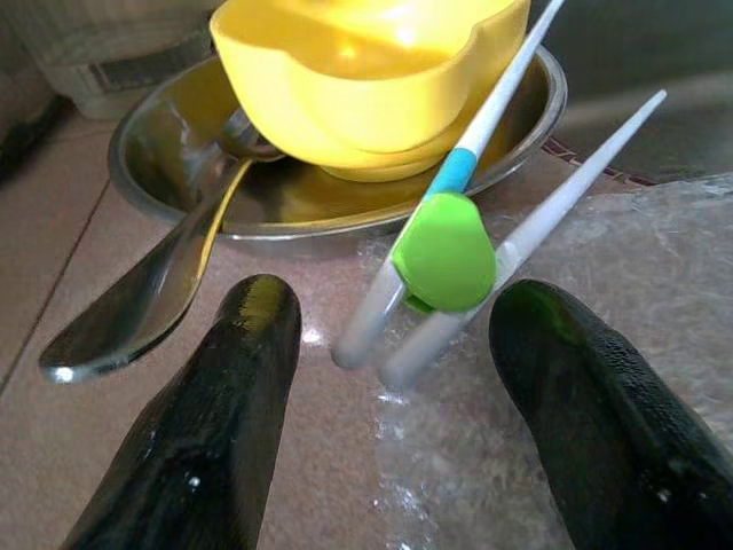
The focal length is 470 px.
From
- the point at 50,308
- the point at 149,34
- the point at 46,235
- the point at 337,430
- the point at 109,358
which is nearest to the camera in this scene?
the point at 109,358

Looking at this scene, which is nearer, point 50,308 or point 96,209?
point 50,308

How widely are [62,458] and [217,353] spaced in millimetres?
87

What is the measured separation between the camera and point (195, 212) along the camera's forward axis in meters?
0.13

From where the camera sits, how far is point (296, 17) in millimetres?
194

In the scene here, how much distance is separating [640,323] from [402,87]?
79 mm

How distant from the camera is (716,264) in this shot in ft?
0.38

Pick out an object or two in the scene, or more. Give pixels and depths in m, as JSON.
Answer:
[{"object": "metal dish", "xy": [343, 199], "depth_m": 0.167}, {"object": "training chopsticks", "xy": [457, 246], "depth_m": 0.098}, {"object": "metal spoon", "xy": [148, 303], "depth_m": 0.093}]

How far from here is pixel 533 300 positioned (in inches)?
3.60

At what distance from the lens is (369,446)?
0.10m

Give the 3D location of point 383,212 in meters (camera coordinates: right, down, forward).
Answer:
(0.003, -0.015, 0.118)

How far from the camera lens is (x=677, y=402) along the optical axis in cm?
6.1

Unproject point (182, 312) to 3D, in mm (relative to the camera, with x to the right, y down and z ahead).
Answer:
(-41, 9, 100)

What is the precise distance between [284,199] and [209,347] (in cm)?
10.8

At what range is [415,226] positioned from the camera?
9.9cm

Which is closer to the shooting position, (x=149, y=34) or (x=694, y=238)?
(x=694, y=238)

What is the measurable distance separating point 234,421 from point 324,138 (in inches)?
3.51

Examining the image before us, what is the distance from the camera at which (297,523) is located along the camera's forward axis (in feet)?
0.33
